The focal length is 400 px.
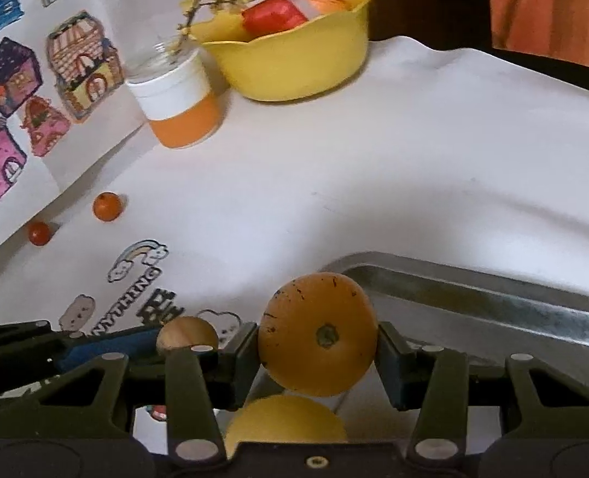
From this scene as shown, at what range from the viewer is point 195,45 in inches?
14.80

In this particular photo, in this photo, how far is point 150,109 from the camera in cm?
39.0

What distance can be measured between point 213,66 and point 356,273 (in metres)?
0.34

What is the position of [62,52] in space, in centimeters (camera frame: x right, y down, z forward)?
(-23.2, -18.3, 32.8)

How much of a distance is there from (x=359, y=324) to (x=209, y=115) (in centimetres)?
34.6

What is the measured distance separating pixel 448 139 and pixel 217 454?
0.33 metres

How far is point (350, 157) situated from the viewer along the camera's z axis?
1.123 ft

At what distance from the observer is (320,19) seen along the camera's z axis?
1.094ft

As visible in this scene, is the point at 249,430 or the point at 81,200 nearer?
the point at 249,430

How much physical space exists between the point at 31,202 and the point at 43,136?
0.221ft

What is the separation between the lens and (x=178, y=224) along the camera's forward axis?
1.120 feet

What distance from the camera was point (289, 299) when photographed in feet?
0.44

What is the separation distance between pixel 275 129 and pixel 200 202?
0.11m

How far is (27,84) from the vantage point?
1.009ft

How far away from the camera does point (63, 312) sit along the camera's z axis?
1.000ft

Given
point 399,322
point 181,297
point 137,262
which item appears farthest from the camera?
point 137,262

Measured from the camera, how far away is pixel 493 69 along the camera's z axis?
0.39m

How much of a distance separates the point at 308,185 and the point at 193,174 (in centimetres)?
12.5

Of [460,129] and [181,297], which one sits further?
[460,129]

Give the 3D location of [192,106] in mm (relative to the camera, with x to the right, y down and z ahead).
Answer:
(-105, -135, 395)

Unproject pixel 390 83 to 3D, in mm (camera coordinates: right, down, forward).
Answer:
(103, -169, 413)

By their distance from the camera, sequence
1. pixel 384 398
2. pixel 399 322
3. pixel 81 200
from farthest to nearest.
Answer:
pixel 81 200 > pixel 399 322 > pixel 384 398

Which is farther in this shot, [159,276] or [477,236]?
[159,276]
